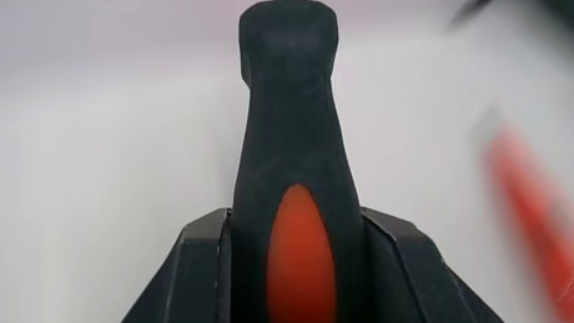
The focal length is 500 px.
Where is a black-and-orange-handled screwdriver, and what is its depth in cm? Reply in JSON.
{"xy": [300, 309], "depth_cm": 7.4}
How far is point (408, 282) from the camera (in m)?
0.066
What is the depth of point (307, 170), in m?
0.083
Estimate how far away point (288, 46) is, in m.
0.094
